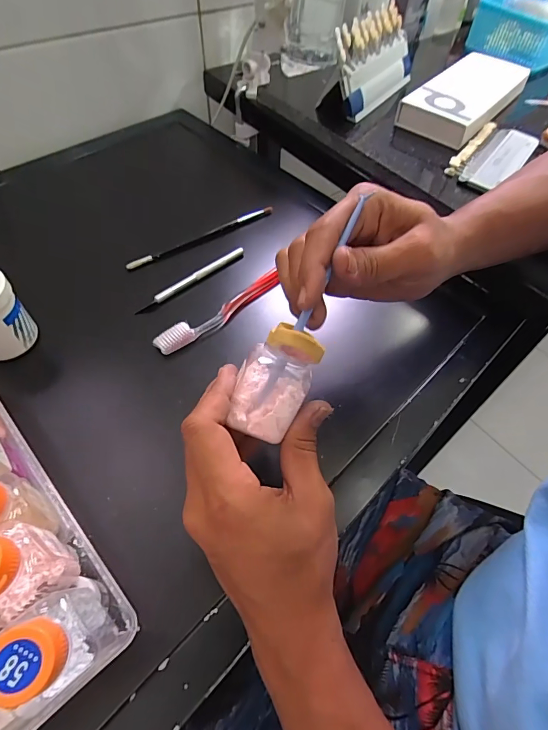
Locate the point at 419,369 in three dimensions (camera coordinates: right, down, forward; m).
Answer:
(0.195, 0.006, 0.521)

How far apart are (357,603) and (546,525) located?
7.76 inches

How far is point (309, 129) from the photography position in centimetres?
50.4

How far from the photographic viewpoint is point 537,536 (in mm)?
284

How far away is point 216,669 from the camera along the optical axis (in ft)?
0.81

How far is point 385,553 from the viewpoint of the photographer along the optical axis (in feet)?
1.36

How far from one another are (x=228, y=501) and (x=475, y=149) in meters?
0.48

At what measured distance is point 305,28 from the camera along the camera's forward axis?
1.961ft

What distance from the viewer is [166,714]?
233 millimetres

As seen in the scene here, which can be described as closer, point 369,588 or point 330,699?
point 330,699

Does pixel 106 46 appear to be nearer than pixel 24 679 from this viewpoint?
No

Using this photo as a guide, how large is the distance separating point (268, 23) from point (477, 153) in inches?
11.98

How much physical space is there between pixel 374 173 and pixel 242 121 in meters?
0.25

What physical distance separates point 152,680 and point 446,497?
350 mm

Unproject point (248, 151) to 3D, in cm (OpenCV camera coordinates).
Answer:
(-3.6, -31.0, 59.2)

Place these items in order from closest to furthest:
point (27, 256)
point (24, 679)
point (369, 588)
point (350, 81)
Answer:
1. point (24, 679)
2. point (369, 588)
3. point (350, 81)
4. point (27, 256)

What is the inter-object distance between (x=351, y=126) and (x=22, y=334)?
43.6cm

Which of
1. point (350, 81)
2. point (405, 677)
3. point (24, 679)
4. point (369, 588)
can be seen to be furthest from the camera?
point (350, 81)

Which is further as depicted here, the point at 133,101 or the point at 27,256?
the point at 133,101

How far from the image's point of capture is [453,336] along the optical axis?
1.611 feet

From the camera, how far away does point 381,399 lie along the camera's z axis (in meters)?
0.54

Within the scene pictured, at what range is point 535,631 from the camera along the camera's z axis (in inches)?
9.34

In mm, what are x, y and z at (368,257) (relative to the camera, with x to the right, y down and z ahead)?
(61, -68, 252)
